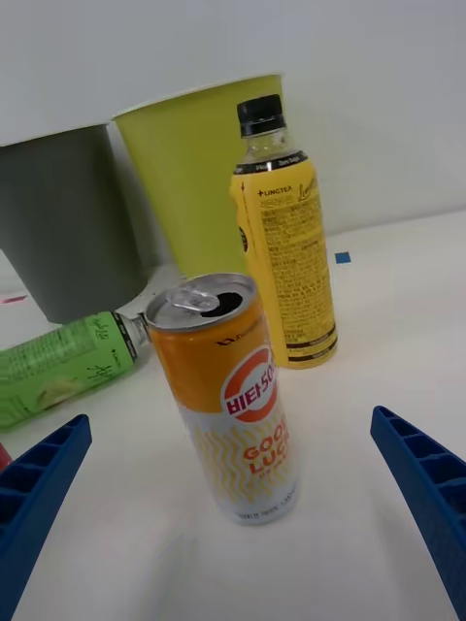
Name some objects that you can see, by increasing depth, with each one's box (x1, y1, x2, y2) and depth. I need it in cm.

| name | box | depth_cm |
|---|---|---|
| orange and white can | [146, 274, 297, 524] | 15.1 |
| yellow bottle | [230, 94, 337, 369] | 25.3 |
| green bottle | [0, 311, 149, 430] | 33.0 |
| yellow-green bin | [114, 75, 282, 277] | 38.8 |
| dark gray bin | [0, 125, 147, 323] | 46.1 |
| blue tape piece | [335, 251, 351, 264] | 51.0 |

